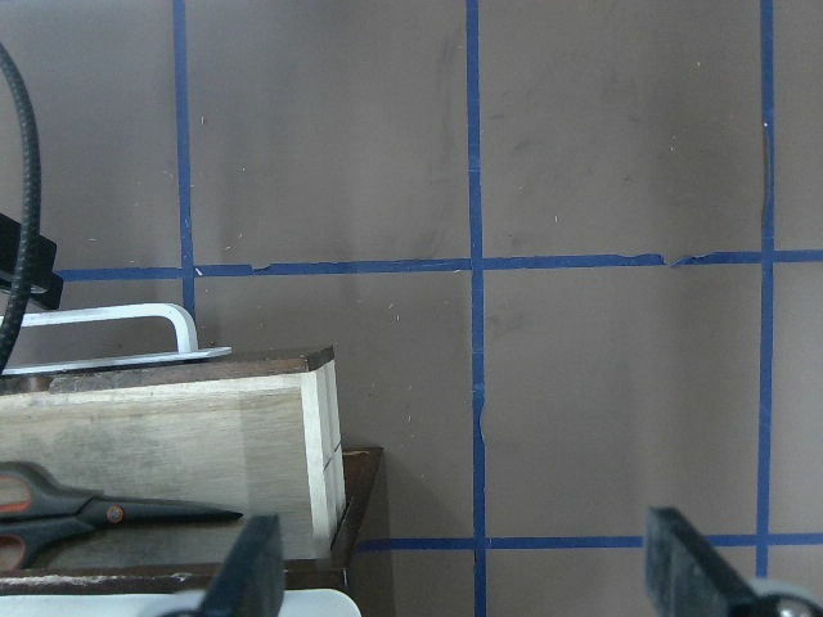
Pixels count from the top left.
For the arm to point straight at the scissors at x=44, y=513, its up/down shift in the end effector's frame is 9.8 centimetres down.
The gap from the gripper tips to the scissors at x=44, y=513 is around 34.9 centimetres.
